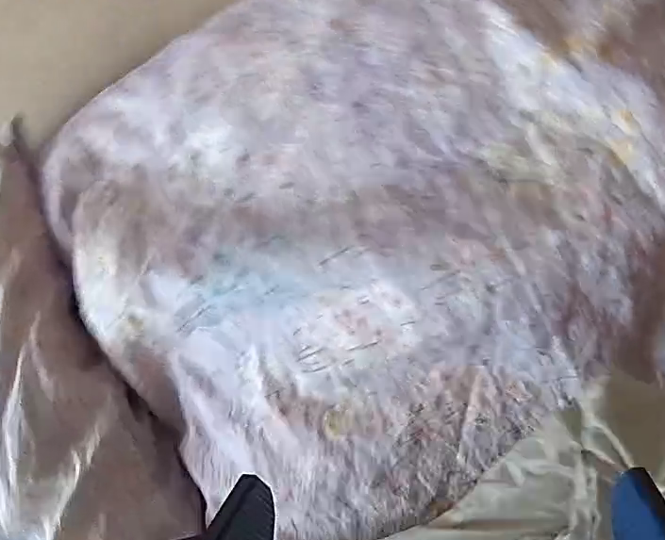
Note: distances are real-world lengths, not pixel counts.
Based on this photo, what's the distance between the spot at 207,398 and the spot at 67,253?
12.7 cm
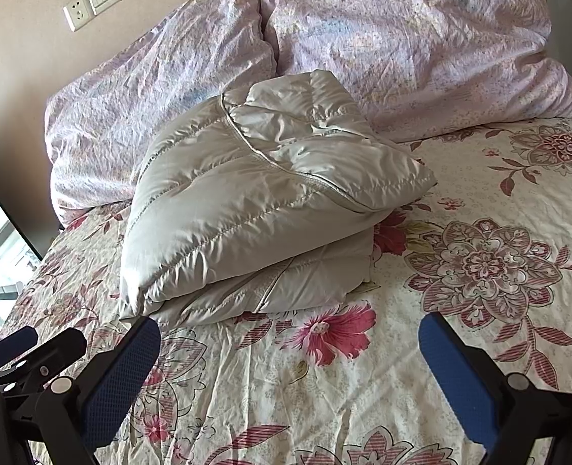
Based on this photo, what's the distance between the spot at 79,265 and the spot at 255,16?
53.7 cm
